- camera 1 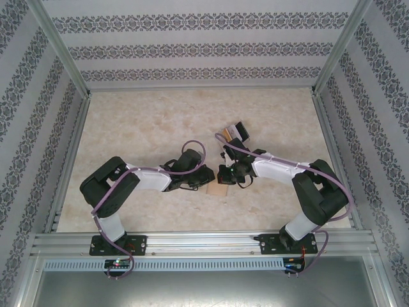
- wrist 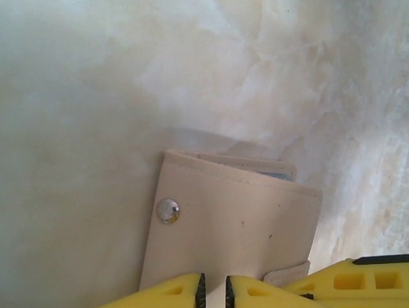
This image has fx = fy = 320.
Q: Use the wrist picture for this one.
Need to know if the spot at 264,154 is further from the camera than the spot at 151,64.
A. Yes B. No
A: A.
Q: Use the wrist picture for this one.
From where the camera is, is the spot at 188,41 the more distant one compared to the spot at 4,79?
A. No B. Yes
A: B.
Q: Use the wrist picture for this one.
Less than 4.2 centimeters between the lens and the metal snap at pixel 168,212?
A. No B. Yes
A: A.
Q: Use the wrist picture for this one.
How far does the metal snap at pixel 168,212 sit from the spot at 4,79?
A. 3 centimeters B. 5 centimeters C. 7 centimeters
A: B.
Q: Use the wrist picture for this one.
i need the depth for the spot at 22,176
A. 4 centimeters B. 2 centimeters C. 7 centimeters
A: C.
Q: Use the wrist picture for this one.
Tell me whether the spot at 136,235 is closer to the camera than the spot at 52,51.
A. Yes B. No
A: B.
